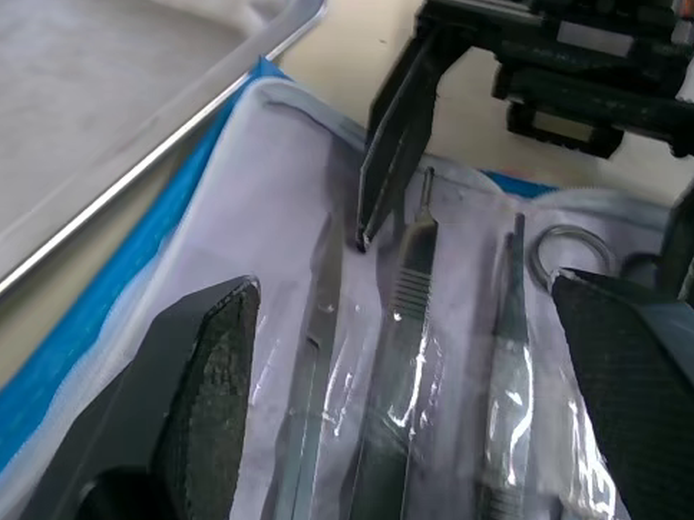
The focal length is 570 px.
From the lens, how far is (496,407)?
12.5 centimetres

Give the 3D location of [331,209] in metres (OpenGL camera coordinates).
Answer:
(-0.004, 0.014, -0.156)

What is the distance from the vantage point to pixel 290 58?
211 millimetres

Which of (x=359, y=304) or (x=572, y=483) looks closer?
(x=572, y=483)

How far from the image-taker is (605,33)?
14.1 cm

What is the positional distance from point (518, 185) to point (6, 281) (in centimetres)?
13.9

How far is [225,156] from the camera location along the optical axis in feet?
0.504

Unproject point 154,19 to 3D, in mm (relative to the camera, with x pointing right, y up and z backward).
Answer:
(-81, 100, -230)

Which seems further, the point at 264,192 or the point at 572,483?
the point at 264,192

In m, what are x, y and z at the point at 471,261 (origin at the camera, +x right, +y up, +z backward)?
(0.033, 0.000, -0.151)

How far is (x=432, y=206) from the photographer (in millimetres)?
162

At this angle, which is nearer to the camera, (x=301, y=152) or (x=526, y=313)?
(x=526, y=313)

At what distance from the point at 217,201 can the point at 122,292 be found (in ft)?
0.136

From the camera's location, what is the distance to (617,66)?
151 millimetres

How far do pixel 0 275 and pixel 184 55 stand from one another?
0.129m

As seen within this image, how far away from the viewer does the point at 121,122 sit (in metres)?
0.184

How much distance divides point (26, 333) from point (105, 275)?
0.025 meters

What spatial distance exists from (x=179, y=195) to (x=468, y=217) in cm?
7.9

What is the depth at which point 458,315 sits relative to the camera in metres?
0.139

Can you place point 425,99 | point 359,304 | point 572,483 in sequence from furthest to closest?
point 425,99 > point 359,304 > point 572,483

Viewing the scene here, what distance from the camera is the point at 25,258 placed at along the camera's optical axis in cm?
11.6

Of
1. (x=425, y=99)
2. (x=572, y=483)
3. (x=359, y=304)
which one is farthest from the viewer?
(x=425, y=99)

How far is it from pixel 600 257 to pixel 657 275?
0.015m
